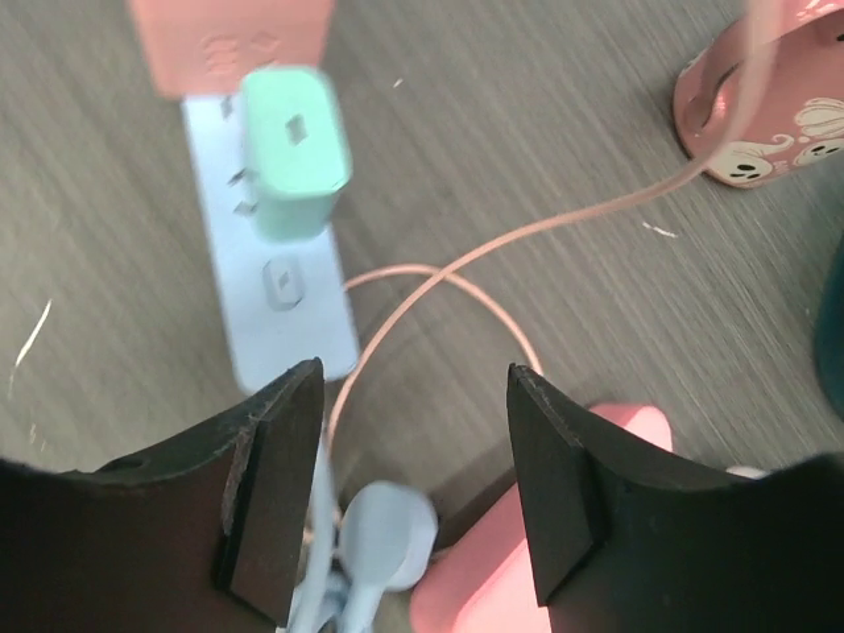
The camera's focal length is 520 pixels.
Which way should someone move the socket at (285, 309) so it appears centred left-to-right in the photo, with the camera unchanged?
Right.
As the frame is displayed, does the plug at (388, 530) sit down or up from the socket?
Down.
